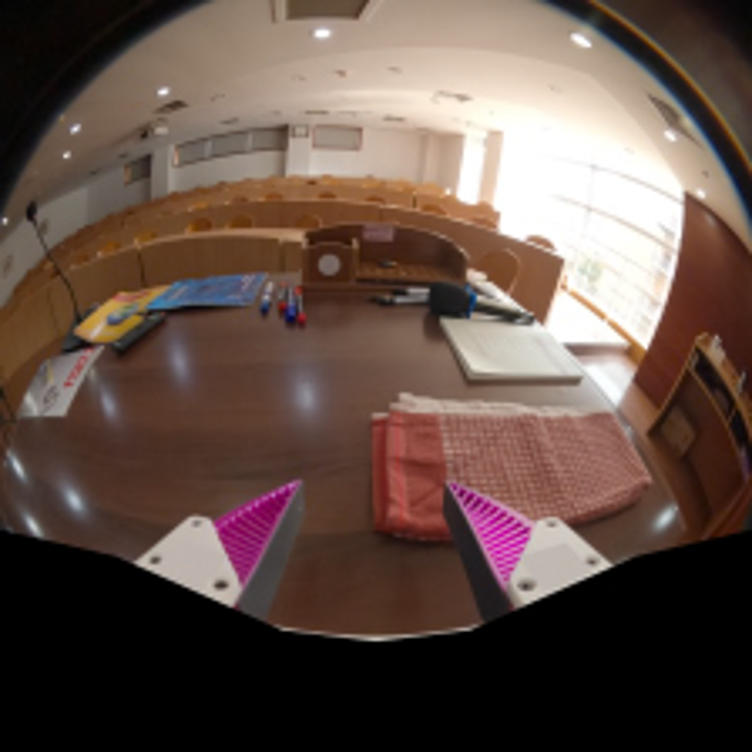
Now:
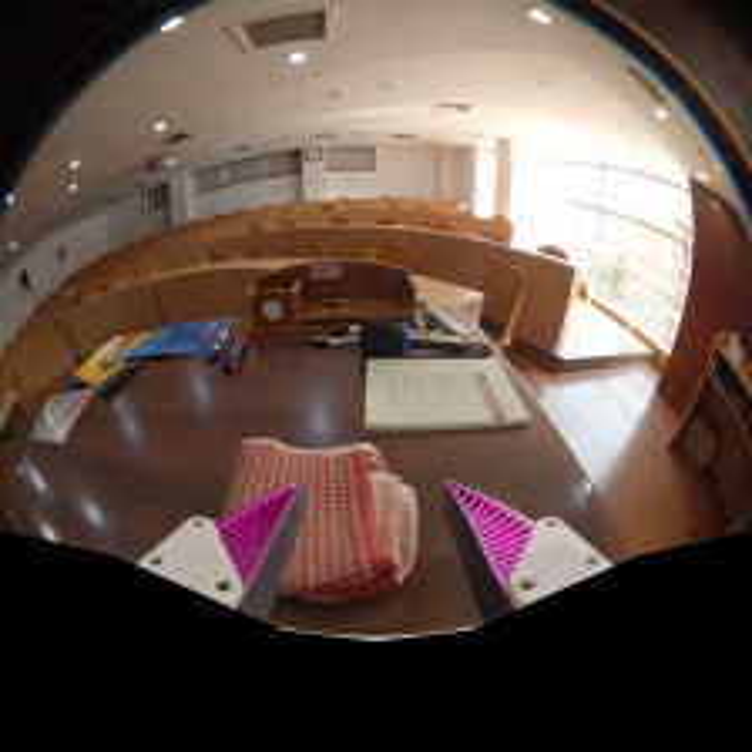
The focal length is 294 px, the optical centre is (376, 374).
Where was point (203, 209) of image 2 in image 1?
[182, 182]
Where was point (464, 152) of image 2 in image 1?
[453, 139]
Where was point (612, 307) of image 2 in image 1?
[591, 299]
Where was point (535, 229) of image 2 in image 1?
[521, 219]
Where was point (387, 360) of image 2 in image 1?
[459, 320]
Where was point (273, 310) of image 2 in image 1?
[330, 264]
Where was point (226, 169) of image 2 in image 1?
[211, 142]
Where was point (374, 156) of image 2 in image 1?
[360, 136]
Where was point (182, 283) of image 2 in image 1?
[169, 251]
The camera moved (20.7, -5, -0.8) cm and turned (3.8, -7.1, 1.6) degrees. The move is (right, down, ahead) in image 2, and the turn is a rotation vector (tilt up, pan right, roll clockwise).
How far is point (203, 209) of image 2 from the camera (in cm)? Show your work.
In image 1: (182, 182)
Lens distortion: too large to triangulate
Depth by eye ≈ 553.9 cm
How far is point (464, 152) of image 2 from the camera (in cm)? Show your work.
In image 1: (453, 139)
Lens distortion: too large to triangulate
Depth by eye ≈ 484.2 cm
